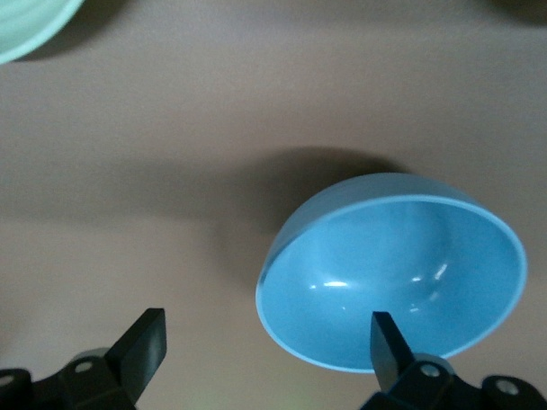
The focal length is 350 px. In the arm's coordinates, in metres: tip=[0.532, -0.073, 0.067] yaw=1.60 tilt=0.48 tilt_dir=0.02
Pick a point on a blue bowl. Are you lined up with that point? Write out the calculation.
Blue bowl: pixel (395, 271)
Spot straight below the gripper: (271, 284)
Gap right in the picture ≈ 0.078 m
Gap up in the picture ≈ -0.021 m, after correcting for the viewing angle (in raw pixels, the point is above the landing spot)
Picture right, in the arm's axes = (cos(yaw), sin(yaw)) = (cos(1.60), sin(1.60)) = (-0.029, 1.000)
Picture up, in the arm's axes = (-sin(yaw), cos(yaw)) = (-1.000, -0.029)
Move = gap right * picture right + gap up * picture up = 0.078 * (-0.029, 1.000) + (-0.021) * (-1.000, -0.029) = (0.019, 0.079) m
Goal = tip + move = (0.532, -0.073) + (0.019, 0.079) = (0.551, 0.006) m
Distance to move = sqrt(0.019^2 + 0.079^2) = 0.081 m
Lined up (within 0.02 m)? 0.081 >= 0.02, so no
